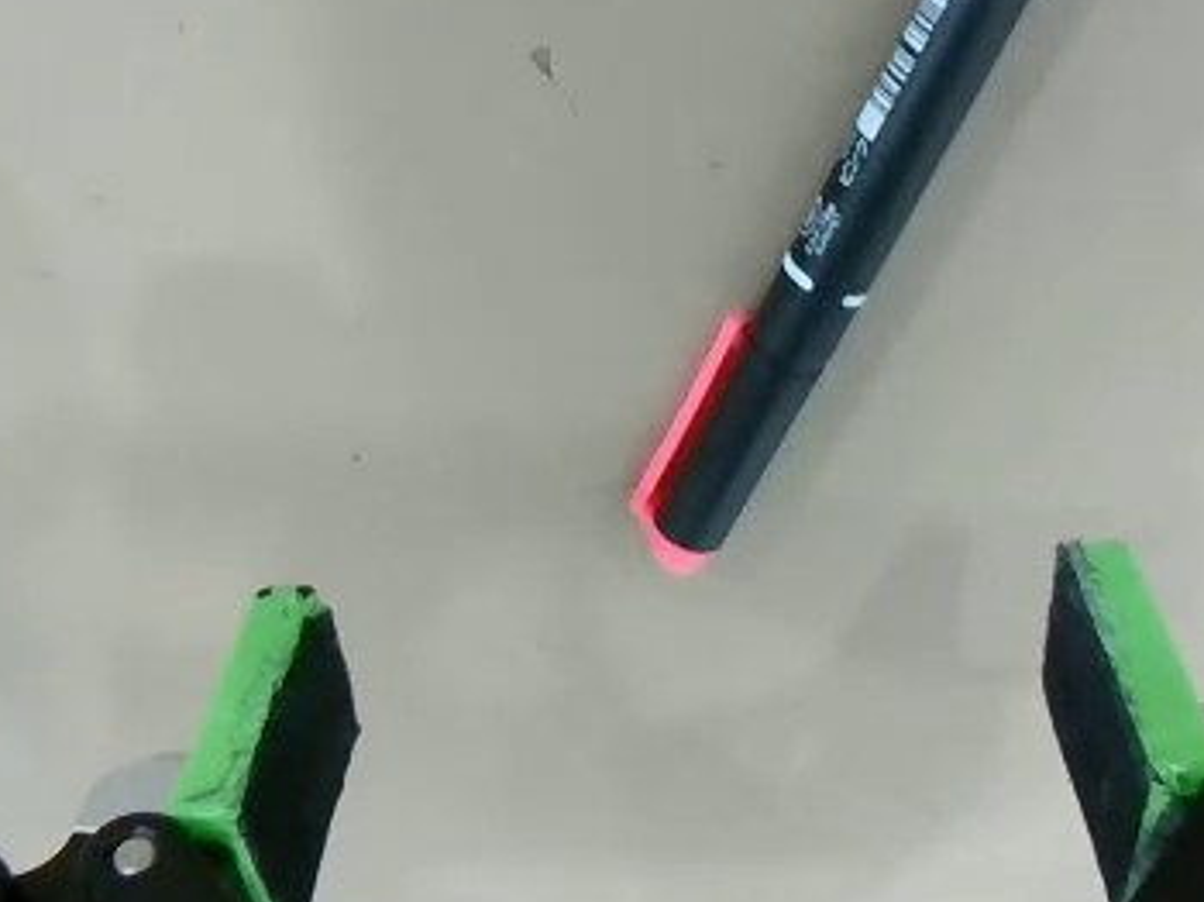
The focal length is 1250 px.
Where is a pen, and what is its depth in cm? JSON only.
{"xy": [768, 352], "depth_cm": 15.0}
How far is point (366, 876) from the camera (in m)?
0.220
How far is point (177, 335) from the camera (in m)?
0.157
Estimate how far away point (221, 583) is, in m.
0.180
